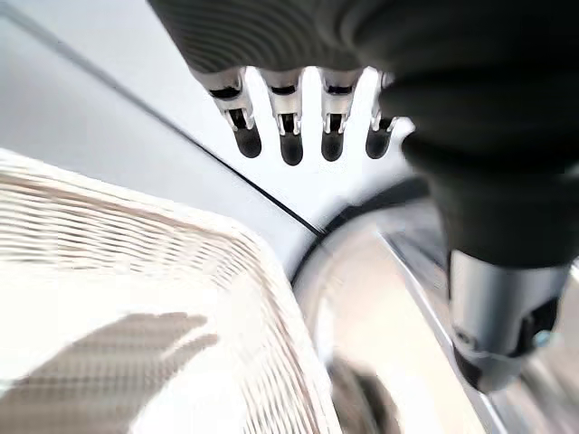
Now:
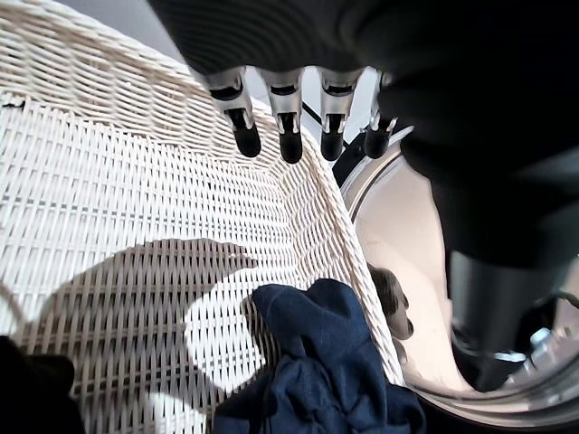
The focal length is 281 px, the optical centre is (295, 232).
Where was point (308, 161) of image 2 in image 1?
[251, 265]
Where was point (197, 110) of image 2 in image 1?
[110, 223]
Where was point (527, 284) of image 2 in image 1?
on the gripper
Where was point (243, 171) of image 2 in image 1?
[175, 282]
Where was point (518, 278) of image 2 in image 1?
on the gripper
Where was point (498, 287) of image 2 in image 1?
on the gripper
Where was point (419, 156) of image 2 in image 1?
on the gripper
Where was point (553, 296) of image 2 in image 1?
on the gripper
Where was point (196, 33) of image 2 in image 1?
on the gripper
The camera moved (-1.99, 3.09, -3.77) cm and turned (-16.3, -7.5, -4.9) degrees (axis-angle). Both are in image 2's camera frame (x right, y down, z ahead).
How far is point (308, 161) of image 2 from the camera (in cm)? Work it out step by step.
Match in image 1: (251, 265)
Lens distortion: small
Corrected for the turn = (251, 265) rotated by (16.3, 7.5, 4.9) degrees = (289, 182)
Shift in y = 182 − 161 = 21 px
Pixels from centre = 182 − 232 = -50 px
Depth = (focal length × move down − pixels from centre × move ahead) / shift = (281 × 3.09 − (-50) × (-3.77)) / 21 = (868.29 − 188.5) / 21 = 679.79 / 21 = 32.4 cm
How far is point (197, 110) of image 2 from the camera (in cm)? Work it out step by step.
Match in image 1: (110, 223)
Lens distortion: small
Corrected for the turn = (110, 223) rotated by (16.3, 7.5, 4.9) degrees = (155, 129)
Shift in x = 155 − 197 = -42 px
Pixels from centre = 155 − 295 = -140 px
Depth = (focal length × move right − pixels from centre × move ahead) / shift = (281 × (-1.99) − (-140) × (-3.77)) / (-42) = (-559.19 − 527.8) / (-42) = -1086.99 / (-42) = 25.9 cm
